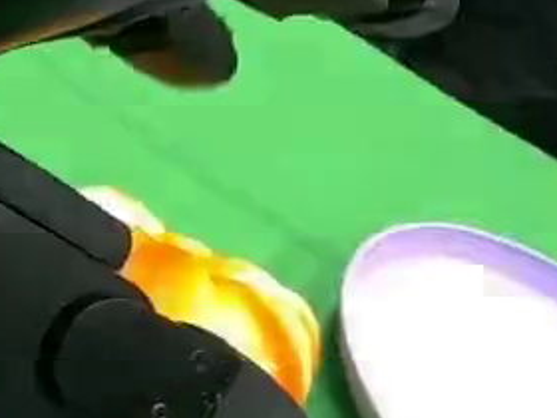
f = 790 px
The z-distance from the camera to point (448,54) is 107.4 cm.
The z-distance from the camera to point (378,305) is 33.1 cm.
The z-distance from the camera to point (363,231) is 39.1 cm.
